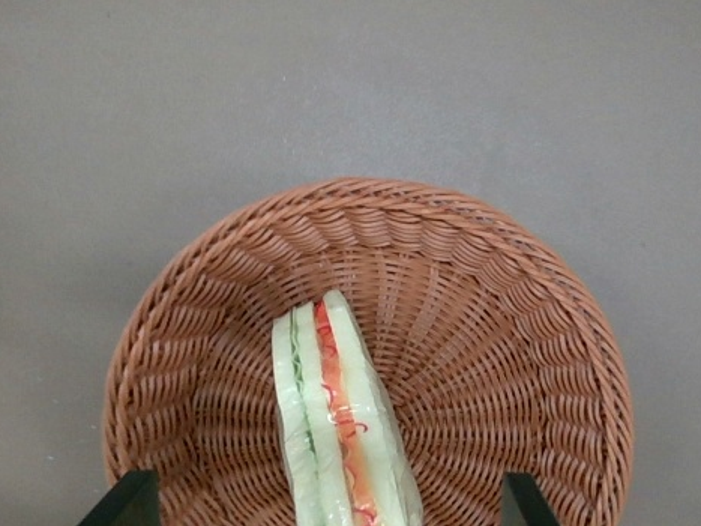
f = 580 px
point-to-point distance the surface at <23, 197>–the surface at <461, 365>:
29.0 cm
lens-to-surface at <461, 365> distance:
35.0 cm
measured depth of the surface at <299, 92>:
35.9 cm
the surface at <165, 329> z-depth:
32.7 cm
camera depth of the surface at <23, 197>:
37.2 cm
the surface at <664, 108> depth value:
34.9 cm
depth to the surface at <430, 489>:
35.5 cm
